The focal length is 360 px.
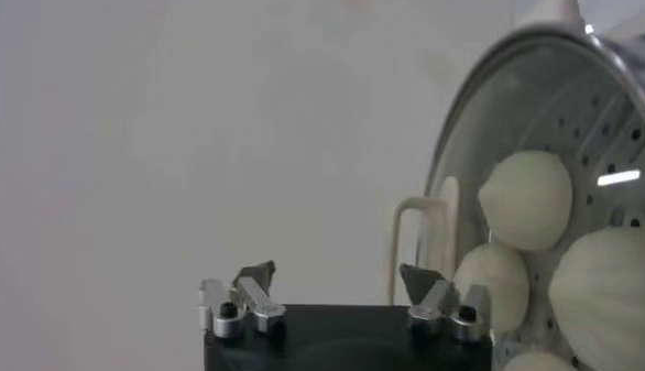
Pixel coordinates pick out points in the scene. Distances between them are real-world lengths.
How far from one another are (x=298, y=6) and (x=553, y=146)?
1.679ft

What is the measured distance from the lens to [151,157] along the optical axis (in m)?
0.593

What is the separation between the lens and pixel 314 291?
559mm

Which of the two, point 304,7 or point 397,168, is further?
point 304,7

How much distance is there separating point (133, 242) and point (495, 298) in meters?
0.516

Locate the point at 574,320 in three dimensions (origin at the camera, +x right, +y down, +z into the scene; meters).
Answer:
(0.134, 0.072, 0.191)

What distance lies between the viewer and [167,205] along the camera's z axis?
57.9 centimetres

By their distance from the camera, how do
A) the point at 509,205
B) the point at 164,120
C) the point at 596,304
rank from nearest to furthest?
the point at 596,304 → the point at 509,205 → the point at 164,120

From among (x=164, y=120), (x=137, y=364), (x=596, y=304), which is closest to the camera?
(x=596, y=304)

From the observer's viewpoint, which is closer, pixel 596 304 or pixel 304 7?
pixel 596 304

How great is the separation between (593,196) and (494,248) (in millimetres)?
88

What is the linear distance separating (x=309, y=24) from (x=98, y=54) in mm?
372

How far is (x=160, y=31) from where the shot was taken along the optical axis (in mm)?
635

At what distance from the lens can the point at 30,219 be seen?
1.866 ft

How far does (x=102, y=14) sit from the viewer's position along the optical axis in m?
0.639

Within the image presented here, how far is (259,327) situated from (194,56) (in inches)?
23.14

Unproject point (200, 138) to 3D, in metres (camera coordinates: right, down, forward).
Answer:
(-0.202, -0.079, 0.602)

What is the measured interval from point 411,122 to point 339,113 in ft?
0.400

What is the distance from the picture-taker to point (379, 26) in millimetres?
644

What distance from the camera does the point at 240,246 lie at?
1.871ft

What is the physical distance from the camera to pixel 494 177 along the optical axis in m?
0.311

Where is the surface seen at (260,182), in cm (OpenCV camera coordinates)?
(-10.1, -0.5, 59.1)

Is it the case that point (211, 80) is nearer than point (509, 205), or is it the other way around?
point (509, 205)
